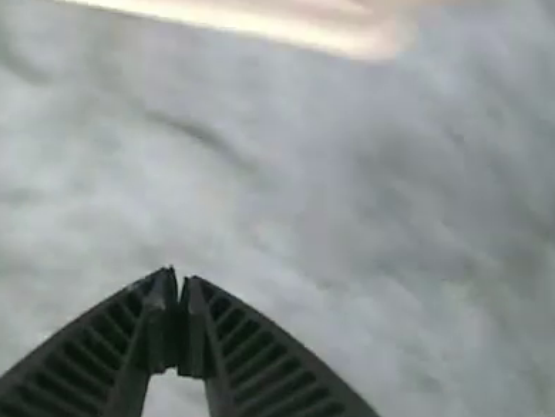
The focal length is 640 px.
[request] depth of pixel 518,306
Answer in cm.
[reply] approx. 22.9 cm
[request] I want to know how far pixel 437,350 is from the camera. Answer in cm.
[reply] approx. 22.9 cm
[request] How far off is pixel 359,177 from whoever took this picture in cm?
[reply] approx. 22.2 cm
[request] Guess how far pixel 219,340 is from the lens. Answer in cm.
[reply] approx. 10.9 cm
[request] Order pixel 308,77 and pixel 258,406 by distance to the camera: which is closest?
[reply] pixel 258,406
